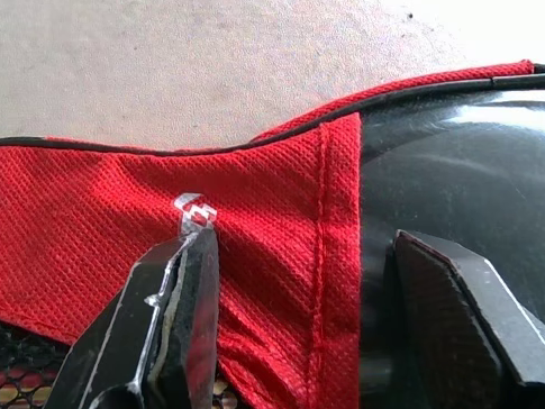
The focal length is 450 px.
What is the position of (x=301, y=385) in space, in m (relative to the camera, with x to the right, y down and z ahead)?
(0.006, 0.035, 0.087)

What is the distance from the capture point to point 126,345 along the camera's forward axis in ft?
0.202

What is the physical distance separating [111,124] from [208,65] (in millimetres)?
34

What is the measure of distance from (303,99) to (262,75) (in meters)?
0.015

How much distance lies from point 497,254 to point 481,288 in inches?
1.38

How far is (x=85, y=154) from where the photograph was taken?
0.114 m

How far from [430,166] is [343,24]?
5.7 centimetres

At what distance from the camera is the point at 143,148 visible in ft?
0.385

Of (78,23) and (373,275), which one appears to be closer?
(373,275)

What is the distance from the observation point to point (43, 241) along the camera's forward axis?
0.103m

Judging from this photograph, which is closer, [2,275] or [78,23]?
[2,275]

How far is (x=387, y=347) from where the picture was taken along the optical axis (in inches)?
3.79

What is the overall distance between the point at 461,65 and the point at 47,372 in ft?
0.438

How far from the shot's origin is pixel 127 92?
5.22 inches

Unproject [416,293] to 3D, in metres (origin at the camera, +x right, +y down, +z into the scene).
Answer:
(0.027, 0.017, 0.085)

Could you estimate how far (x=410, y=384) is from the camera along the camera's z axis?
94mm

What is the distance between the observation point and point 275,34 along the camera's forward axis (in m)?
0.138

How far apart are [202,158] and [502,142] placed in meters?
0.074

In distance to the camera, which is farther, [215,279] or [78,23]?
[78,23]

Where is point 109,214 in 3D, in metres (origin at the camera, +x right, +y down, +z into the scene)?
(-0.039, 0.002, 0.104)

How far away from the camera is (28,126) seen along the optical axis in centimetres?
12.8
